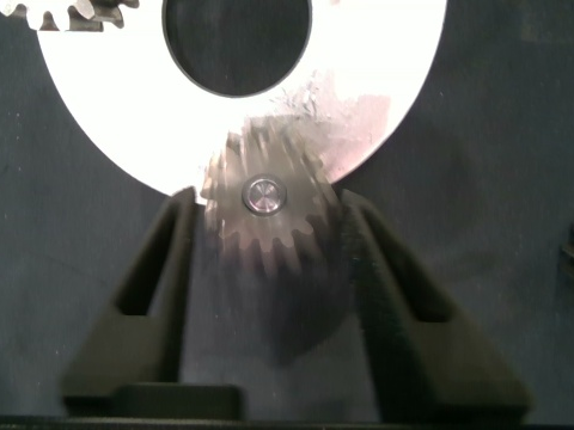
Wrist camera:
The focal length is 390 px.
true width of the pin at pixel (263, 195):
1.2 cm
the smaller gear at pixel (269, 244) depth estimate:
11.5 cm
